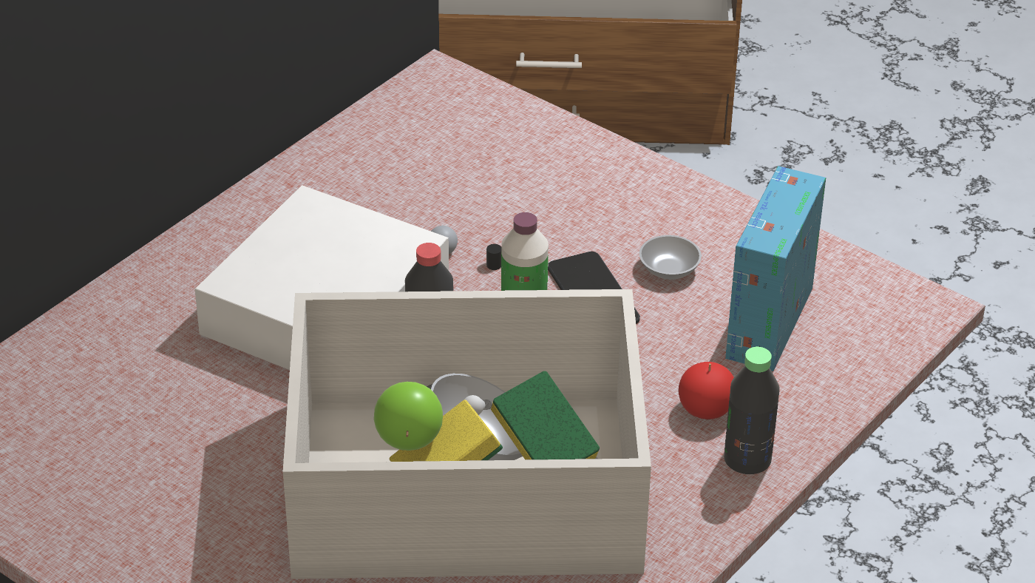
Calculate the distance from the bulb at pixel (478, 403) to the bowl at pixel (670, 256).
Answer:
roughly 0.51 m
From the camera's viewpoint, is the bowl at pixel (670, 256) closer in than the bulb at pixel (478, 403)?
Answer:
no
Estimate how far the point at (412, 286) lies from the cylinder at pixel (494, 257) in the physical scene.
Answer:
roughly 0.22 m
